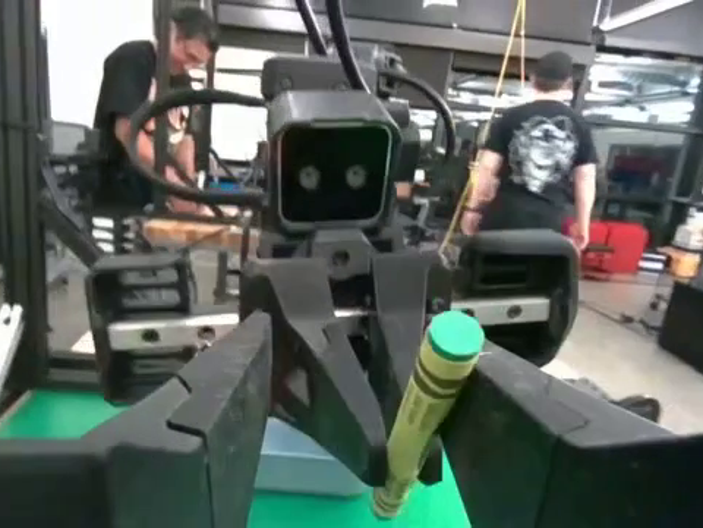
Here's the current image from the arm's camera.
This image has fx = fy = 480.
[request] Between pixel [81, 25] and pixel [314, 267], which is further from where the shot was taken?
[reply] pixel [81, 25]
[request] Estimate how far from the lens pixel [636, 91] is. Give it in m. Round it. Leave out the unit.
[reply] 5.1
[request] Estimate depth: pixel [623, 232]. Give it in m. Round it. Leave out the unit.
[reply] 5.0
